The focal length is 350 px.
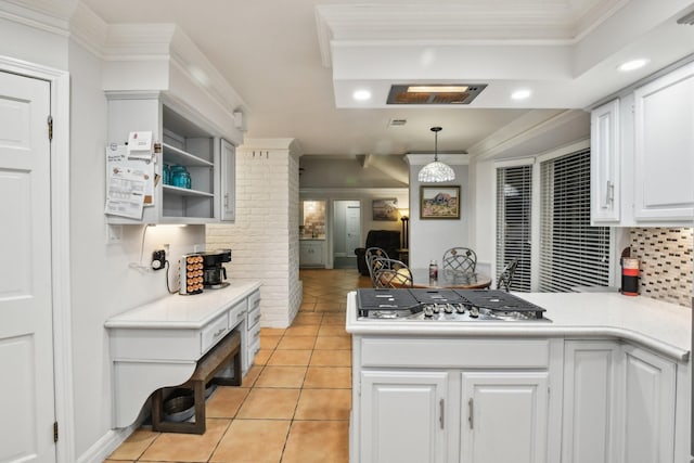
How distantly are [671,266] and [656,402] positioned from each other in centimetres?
101

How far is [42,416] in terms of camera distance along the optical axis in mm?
1674

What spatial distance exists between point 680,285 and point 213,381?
3.25m

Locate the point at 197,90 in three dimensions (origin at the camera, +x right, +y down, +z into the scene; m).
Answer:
(-1.02, -0.96, 2.38)

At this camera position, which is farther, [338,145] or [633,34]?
[338,145]

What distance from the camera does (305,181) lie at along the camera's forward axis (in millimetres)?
9352

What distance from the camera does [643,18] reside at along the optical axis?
1404mm

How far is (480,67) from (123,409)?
9.02 ft

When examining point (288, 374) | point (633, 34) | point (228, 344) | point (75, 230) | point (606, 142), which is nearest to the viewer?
point (633, 34)

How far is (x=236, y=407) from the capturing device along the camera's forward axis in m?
2.48

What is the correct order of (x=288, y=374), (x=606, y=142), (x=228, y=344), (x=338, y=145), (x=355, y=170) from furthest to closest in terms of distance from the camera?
(x=355, y=170) → (x=338, y=145) → (x=288, y=374) → (x=228, y=344) → (x=606, y=142)

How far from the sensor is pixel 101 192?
6.34ft

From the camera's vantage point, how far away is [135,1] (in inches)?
67.6

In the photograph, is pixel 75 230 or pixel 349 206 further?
pixel 349 206

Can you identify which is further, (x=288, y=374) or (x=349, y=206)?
(x=349, y=206)

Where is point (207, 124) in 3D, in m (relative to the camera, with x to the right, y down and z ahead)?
(-1.03, -0.80, 2.58)

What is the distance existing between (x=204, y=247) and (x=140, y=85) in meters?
1.61

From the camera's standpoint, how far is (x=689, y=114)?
5.25 ft

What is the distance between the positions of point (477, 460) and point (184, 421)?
1779 mm

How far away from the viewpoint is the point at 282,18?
1.83 meters

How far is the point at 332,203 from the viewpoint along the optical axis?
9.73 meters

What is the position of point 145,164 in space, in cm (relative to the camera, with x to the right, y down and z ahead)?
(-114, -38, 197)

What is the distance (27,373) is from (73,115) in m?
1.26
